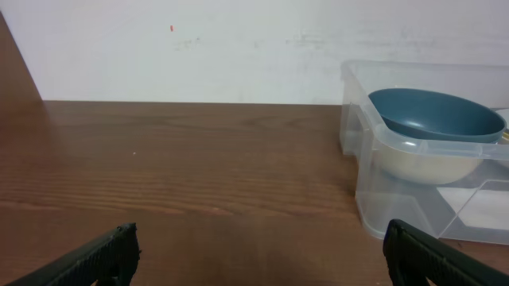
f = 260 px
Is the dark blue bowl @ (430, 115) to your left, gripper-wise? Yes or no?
No.
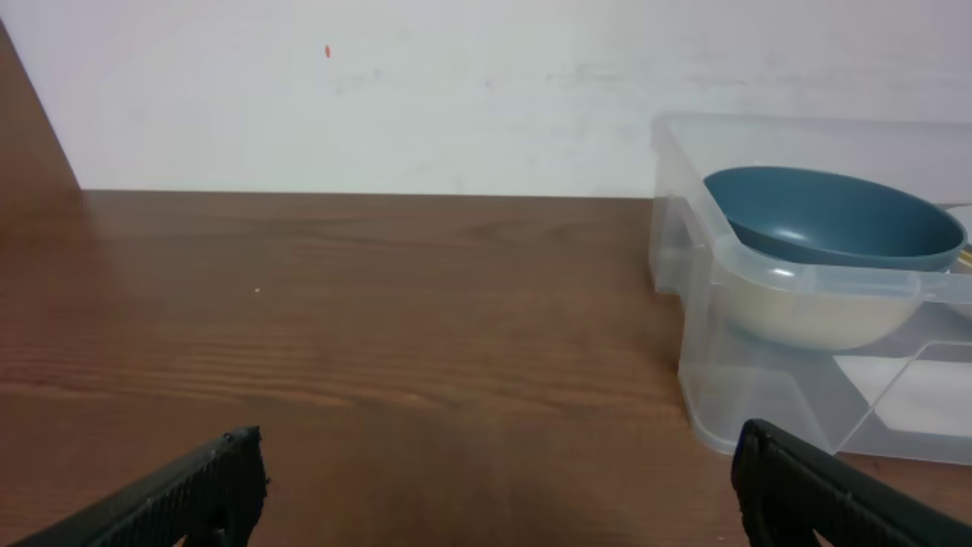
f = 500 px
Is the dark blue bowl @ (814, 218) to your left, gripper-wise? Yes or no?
No.
